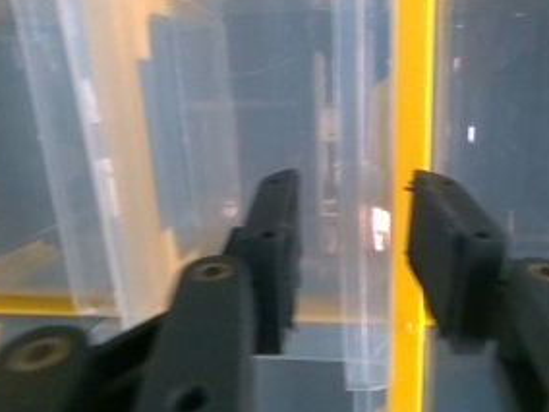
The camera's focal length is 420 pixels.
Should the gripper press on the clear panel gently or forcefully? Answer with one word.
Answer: Gently
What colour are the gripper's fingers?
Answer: Black
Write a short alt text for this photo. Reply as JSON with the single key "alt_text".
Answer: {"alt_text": "Blurry view between two gripper fingers of clear panels and a bright upright strip"}
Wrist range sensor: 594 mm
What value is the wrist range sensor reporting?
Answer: 594 mm
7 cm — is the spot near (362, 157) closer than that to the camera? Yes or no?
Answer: No
